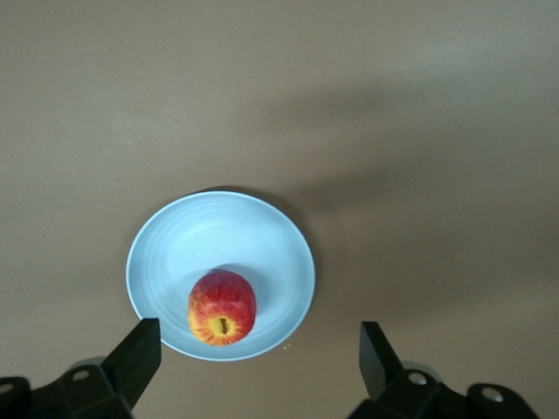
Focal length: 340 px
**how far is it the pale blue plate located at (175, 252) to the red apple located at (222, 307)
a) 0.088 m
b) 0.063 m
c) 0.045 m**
a)

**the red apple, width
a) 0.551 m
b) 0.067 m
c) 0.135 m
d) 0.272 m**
b)

